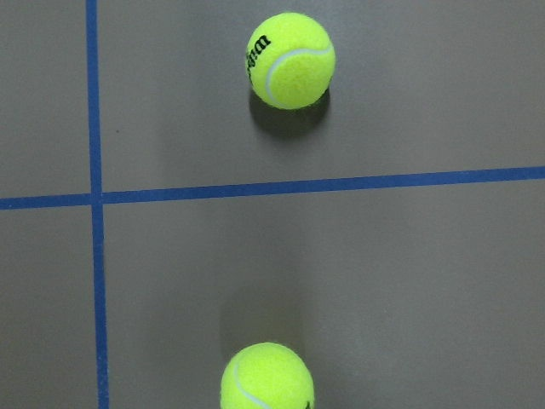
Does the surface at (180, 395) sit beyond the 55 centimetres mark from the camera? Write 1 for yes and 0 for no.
0

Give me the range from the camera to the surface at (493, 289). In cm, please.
31.9 centimetres from the camera.

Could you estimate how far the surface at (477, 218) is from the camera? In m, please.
Roughly 0.321 metres.

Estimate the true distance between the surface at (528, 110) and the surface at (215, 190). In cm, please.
Somewhere around 26.7 centimetres.

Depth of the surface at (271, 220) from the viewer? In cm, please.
33.1 centimetres or so.

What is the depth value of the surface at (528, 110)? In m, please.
Somewhere near 0.322 metres.

